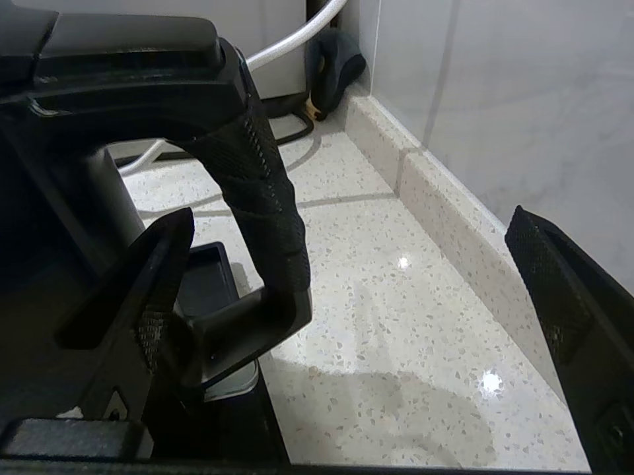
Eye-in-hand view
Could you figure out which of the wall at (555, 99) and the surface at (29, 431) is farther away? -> The wall at (555, 99)
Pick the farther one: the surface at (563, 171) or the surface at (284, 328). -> The surface at (563, 171)
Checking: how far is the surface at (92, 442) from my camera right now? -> 5.6 cm
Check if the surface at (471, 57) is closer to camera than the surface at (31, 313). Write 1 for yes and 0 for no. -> 0
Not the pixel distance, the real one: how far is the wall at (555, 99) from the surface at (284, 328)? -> 17.3 cm
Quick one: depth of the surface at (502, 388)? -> 24.3 cm
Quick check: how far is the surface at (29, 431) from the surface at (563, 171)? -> 23.6 cm
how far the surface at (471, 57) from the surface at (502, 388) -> 19.9 cm
